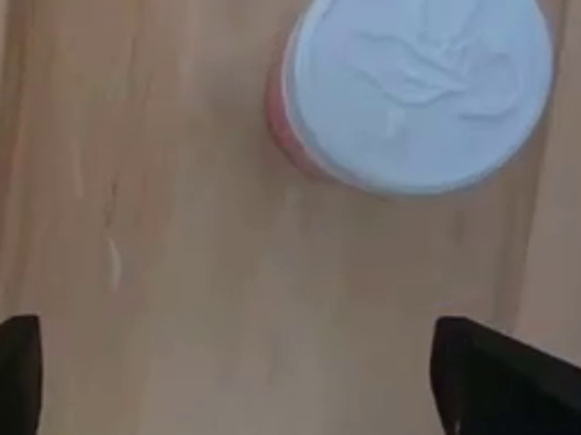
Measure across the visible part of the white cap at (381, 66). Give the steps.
Real size ≈ 4.1 cm
Edges: (284, 66), (552, 66)
Size in the image = 552 − 284 = 268 px
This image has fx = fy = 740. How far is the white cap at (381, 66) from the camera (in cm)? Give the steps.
Depth = focal length × real size / size in the image = 740 × 4.1 / 268 = 11.3 cm
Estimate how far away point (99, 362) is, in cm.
19.9
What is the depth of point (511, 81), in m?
0.114
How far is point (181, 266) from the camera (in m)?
0.196
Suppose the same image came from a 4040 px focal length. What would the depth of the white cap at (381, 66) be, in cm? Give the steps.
Depth = focal length × real size / size in the image = 4040 × 4.1 / 268 = 61.8 cm
